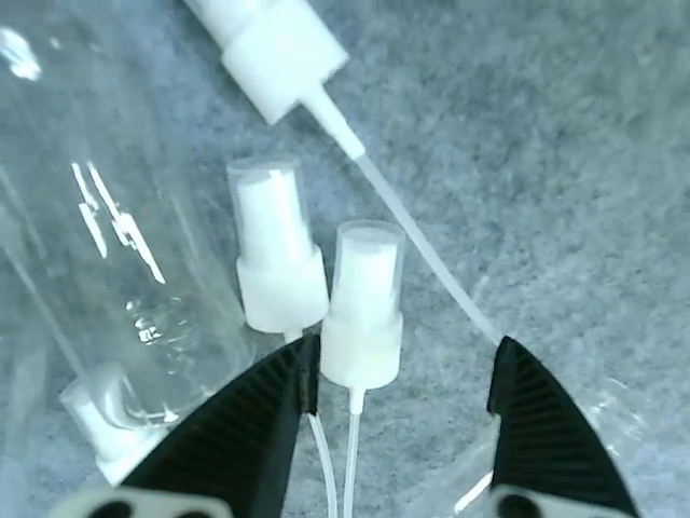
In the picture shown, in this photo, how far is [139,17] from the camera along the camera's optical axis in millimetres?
114

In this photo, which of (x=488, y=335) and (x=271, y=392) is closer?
(x=271, y=392)

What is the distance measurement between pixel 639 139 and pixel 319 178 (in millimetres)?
81

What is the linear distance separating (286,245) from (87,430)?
0.293 feet

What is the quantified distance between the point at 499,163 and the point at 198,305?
0.095 metres

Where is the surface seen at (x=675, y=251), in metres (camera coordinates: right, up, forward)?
(0.087, 0.002, 0.133)

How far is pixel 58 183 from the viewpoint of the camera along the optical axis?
0.132 meters

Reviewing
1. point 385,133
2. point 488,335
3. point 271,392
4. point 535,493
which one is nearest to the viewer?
point 535,493

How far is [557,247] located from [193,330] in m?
0.109

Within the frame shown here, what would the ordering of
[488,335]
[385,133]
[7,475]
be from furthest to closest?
[7,475] → [488,335] → [385,133]

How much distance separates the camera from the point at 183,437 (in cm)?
8.1

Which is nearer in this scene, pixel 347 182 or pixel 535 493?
pixel 535 493

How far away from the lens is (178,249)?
0.138 meters

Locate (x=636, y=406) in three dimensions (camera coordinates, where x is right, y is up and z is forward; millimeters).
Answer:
(89, -46, 155)

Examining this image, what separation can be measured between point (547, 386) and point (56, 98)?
13.7 cm

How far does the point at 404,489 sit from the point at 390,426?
29 millimetres

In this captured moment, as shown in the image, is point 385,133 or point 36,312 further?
point 36,312

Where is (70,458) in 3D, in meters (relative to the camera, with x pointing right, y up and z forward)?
(-0.103, -0.071, 0.174)

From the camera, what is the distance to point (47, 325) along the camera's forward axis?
0.495ft

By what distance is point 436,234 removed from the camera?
5.26 inches

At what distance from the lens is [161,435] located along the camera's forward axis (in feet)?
0.519

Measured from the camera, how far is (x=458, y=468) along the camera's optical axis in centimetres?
16.9

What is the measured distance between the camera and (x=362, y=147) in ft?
0.391
